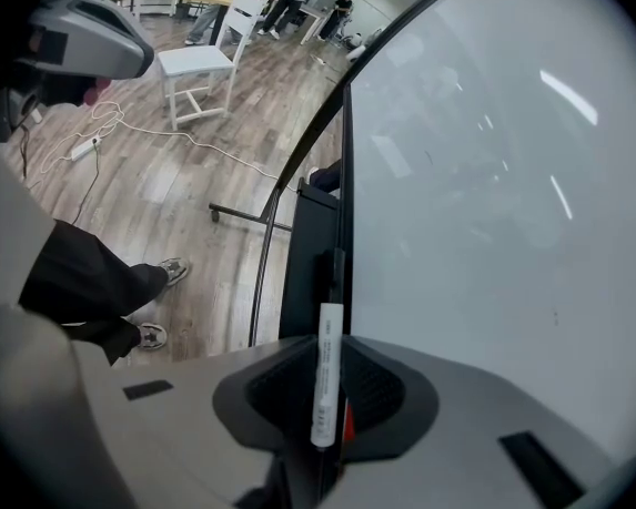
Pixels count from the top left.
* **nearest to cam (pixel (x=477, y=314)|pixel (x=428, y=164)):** pixel (x=477, y=314)
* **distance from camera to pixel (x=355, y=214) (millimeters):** 140
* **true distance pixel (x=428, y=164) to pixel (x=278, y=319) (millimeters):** 957
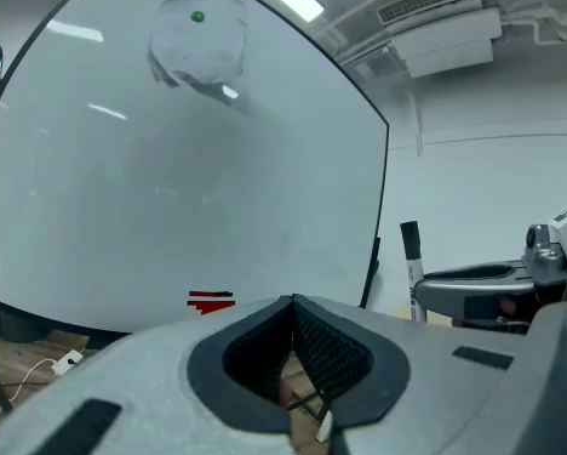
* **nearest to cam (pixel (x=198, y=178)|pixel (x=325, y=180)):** pixel (x=198, y=178)
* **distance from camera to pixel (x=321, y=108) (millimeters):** 477
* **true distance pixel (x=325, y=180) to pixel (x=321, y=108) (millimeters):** 222
